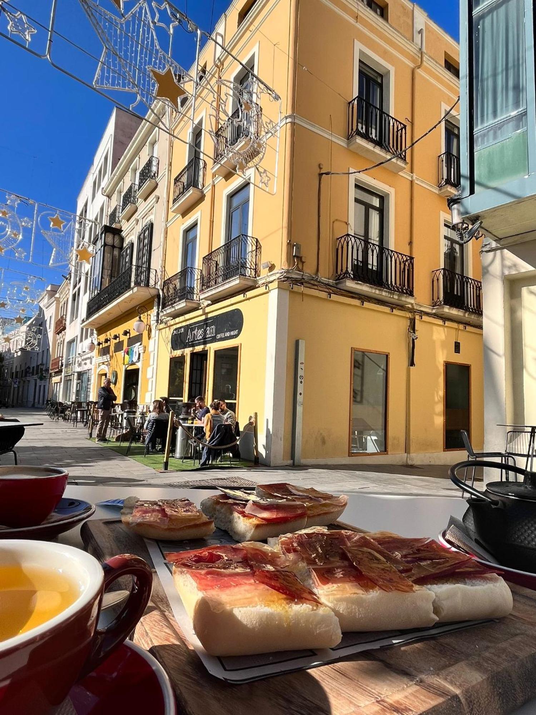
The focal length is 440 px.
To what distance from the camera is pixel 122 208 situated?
736 inches

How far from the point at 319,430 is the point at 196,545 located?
8.32 metres

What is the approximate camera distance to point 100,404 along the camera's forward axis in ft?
39.2

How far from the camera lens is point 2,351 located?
177 ft

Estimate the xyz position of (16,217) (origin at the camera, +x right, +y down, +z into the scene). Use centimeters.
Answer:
(-524, -291, 917)

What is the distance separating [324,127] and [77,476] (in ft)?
28.2

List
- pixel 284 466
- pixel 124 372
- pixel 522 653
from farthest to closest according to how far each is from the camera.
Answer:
pixel 124 372 > pixel 284 466 > pixel 522 653

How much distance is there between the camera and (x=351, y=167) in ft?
33.1

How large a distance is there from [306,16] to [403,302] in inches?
258

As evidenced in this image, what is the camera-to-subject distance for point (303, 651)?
532 mm

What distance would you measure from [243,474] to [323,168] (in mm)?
6708

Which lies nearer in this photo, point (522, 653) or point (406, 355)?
point (522, 653)

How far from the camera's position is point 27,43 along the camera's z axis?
4023 millimetres

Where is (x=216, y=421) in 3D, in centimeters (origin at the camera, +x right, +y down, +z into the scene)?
(-106, 131, 899)

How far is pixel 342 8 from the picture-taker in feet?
32.8

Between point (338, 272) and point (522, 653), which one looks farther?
point (338, 272)

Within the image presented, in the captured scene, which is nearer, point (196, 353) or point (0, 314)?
point (196, 353)

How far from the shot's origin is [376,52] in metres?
10.7

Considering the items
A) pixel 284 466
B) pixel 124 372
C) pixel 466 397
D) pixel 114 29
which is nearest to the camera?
pixel 114 29

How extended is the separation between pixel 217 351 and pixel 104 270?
35.0ft

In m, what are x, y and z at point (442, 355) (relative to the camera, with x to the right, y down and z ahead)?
(4.50, -0.05, 11.30)

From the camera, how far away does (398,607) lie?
0.60 meters

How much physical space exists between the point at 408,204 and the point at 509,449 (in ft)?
24.4
